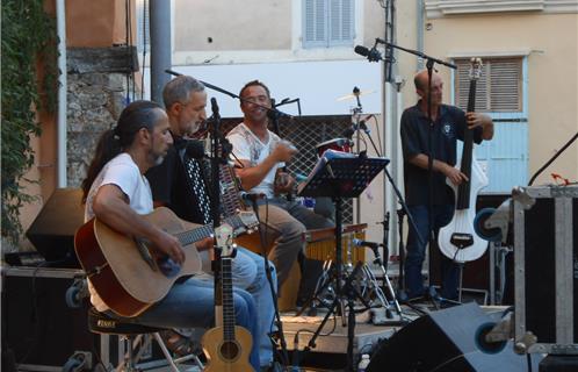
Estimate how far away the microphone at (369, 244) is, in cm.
1024.6
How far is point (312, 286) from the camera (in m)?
10.05
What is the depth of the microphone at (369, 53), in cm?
1030.4
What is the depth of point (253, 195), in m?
7.65
